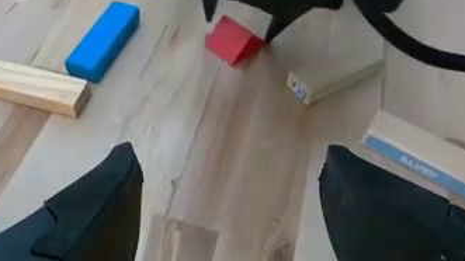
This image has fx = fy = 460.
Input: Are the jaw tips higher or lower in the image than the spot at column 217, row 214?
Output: Higher.
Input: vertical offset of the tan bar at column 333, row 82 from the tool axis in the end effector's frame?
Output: Down by 49mm.
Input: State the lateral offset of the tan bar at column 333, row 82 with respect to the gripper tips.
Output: Right by 93mm.
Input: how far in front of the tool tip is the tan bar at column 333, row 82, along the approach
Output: 211mm.
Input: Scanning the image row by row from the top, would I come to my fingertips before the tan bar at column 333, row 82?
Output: No.
